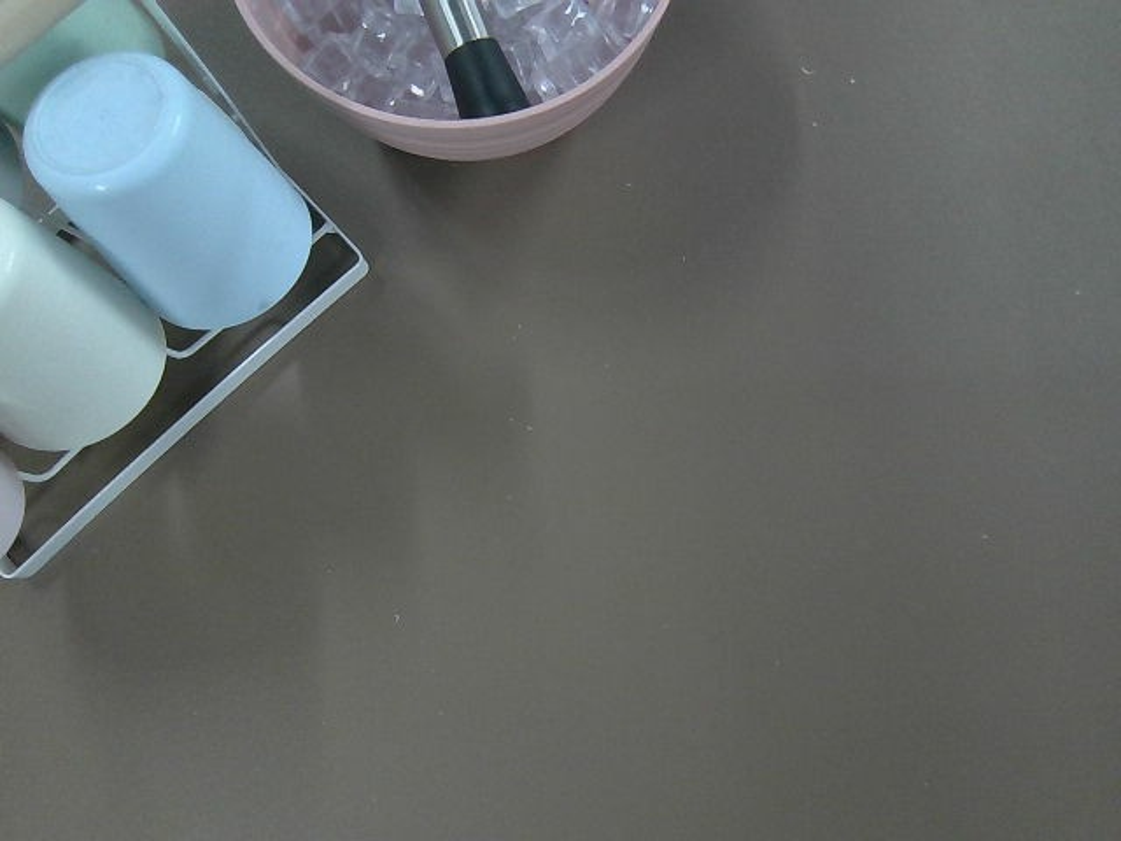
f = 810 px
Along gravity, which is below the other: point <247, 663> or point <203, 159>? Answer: Point <247, 663> is lower.
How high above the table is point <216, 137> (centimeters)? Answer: It's 15.1 cm up.
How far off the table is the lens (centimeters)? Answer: The camera is at 39.7 cm.
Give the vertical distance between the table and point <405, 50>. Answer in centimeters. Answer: Its height is 4.8 cm.
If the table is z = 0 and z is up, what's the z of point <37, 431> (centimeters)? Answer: Its height is 10.8 cm.
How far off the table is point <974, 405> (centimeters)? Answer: Its height is 0.0 cm.
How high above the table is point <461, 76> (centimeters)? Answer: Its height is 8.1 cm.
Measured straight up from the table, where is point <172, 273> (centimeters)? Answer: Its height is 12.8 cm.
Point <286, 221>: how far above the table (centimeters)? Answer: It's 11.0 cm up.
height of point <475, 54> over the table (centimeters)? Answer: It's 8.3 cm up.
